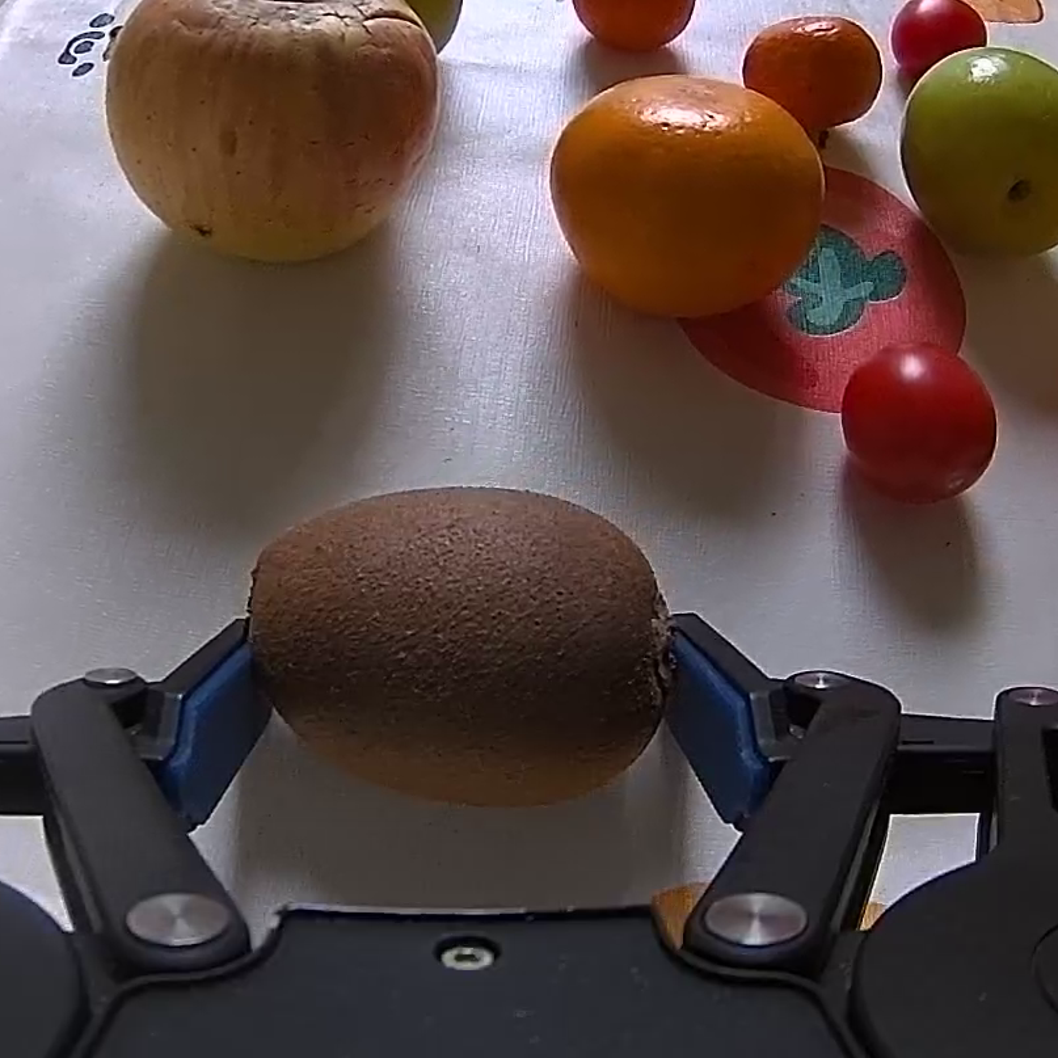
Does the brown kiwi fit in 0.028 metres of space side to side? no
